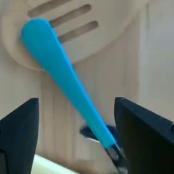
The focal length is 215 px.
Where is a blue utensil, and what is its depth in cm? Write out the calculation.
Position in the image: (65, 90)
Endpoints: (28, 22), (126, 168)
Apparent size = √((126 − 28)² + (168 − 22)²) = 176 px
True size ≈ 12.2 cm
Distance = focal length × true size / apparent size = 215 × 12.2 / 176 = 14.9 cm
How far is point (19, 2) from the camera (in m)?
0.151
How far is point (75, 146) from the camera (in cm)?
15.5
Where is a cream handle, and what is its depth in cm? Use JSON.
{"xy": [49, 168], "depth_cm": 15.5}
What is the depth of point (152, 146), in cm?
7.4
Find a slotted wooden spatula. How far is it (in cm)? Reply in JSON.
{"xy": [69, 12], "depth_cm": 14.7}
